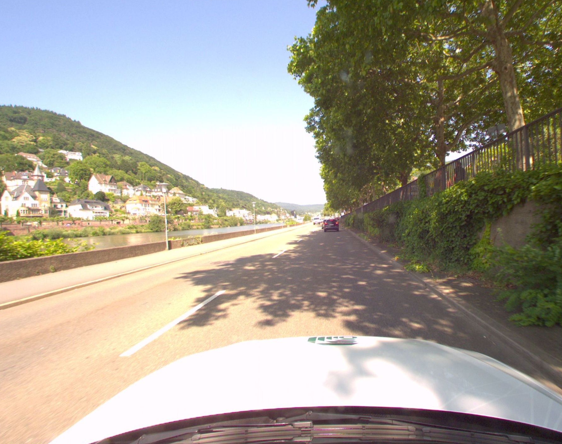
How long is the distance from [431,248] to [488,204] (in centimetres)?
248

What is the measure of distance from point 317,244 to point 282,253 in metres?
5.37

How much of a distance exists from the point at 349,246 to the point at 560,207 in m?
13.4

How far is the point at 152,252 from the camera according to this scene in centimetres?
1819

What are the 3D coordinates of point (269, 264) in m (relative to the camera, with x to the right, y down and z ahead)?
(-0.32, 1.45, 10.68)

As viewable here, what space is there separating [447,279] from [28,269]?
12.8 metres

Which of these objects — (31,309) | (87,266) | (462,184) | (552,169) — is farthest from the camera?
(87,266)

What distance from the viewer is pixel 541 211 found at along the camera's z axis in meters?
3.73

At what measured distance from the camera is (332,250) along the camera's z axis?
14404mm

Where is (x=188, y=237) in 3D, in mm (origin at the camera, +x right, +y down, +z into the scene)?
(-7034, 1250, 25611)

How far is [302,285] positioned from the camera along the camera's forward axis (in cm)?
695

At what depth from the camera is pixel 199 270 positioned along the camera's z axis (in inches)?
419

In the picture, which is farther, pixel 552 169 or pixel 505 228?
pixel 505 228

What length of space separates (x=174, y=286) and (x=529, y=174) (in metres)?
7.85

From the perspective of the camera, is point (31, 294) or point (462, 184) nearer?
point (462, 184)

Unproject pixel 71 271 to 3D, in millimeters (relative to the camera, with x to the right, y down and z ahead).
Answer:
(-7516, 1779, 12587)

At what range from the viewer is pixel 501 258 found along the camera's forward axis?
4.04m

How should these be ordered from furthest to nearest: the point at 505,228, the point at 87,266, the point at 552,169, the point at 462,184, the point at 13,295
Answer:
the point at 87,266
the point at 13,295
the point at 462,184
the point at 505,228
the point at 552,169

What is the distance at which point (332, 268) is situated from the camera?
30.0 feet

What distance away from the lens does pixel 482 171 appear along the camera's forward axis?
5.34 m

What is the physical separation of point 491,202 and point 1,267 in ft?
44.1

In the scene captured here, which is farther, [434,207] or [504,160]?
[434,207]

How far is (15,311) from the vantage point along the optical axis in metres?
7.16
